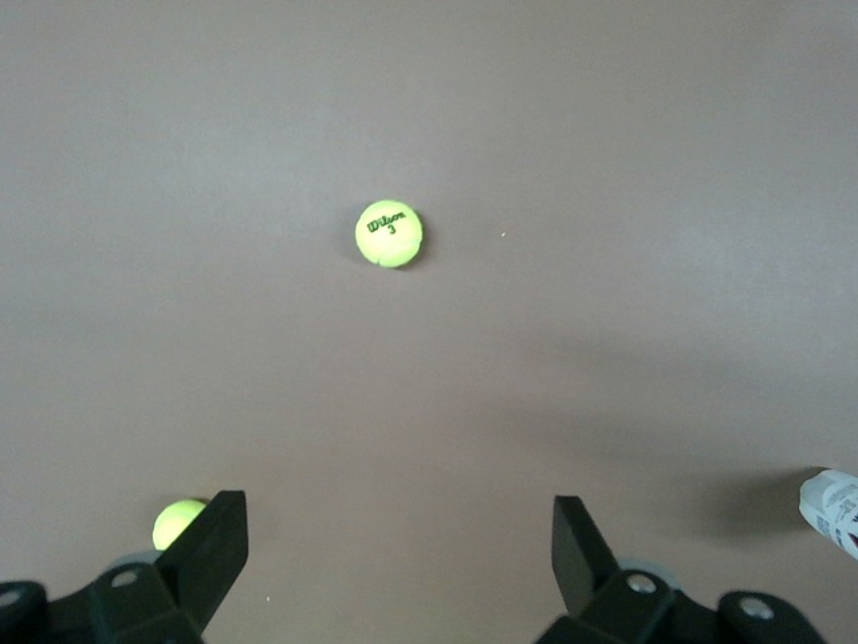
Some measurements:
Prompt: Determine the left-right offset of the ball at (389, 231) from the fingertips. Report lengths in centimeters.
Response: 3.4 cm to the left

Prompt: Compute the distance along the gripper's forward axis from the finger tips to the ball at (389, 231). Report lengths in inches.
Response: about 14.5 in

